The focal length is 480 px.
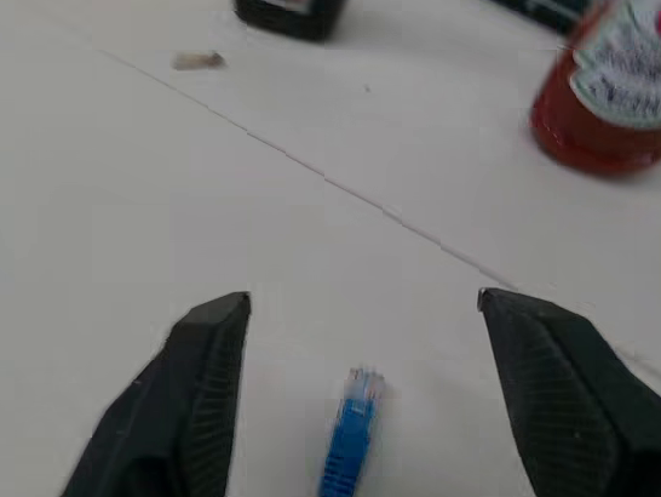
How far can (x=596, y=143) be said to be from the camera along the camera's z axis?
0.800 feet

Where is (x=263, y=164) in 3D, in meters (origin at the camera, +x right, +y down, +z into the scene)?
(-0.031, -0.039, 0.223)

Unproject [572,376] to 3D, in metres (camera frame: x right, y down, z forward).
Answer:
(0.034, 0.018, 0.067)

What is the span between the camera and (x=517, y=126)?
11.03 inches

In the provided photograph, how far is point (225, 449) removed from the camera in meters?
0.075

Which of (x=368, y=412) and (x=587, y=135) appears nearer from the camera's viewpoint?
(x=368, y=412)

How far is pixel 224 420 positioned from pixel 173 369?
0.044 ft

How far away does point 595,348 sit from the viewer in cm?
7.1

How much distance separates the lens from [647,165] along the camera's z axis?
0.847 feet

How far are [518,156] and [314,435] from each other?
0.646 ft

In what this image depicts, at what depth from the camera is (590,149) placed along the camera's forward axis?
0.247 m

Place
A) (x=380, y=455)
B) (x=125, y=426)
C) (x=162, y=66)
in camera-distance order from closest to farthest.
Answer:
(x=125, y=426) < (x=380, y=455) < (x=162, y=66)

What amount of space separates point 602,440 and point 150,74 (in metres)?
0.261

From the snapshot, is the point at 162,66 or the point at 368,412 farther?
the point at 162,66

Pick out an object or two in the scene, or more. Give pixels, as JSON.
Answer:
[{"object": "blue Ethernet cable", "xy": [351, 433]}]

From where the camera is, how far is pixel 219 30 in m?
0.292

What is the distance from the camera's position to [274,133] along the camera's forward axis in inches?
9.39

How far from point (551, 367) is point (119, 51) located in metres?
0.274
